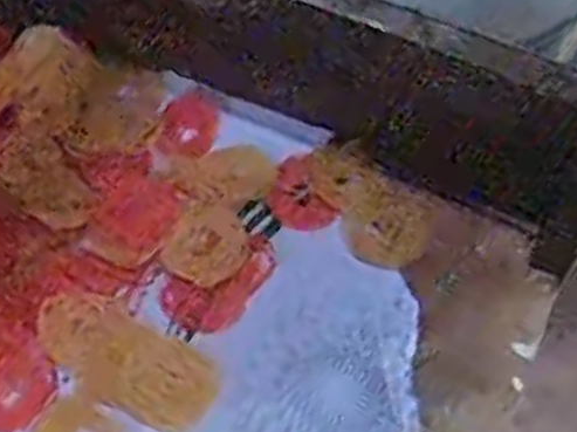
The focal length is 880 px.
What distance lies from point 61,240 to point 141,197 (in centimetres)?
6.9

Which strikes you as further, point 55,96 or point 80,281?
point 55,96

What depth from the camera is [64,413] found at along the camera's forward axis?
62.7cm

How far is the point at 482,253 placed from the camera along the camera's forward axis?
706 millimetres

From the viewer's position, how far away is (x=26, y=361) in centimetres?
63.8

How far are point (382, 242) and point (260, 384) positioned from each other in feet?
0.492

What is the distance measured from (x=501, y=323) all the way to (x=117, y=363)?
0.290 metres

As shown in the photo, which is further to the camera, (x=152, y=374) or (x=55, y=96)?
(x=55, y=96)

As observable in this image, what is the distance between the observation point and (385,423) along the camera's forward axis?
62.6 cm

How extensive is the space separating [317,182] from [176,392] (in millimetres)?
198

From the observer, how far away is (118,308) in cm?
66.0

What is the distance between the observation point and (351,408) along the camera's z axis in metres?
0.633

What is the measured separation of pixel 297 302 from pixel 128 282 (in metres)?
0.129

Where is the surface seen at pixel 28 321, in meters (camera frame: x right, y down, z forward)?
(-0.189, 0.076, 0.647)

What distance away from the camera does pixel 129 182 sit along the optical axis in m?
0.701

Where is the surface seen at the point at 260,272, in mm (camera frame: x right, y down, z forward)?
(-22, 42, 681)

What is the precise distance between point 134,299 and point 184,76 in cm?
20.4

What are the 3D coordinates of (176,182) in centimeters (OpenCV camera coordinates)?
(-9.0, -2.8, 70.4)

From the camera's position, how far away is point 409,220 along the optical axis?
2.323ft

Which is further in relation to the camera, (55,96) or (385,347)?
(55,96)

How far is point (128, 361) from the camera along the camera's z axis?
64.3 cm
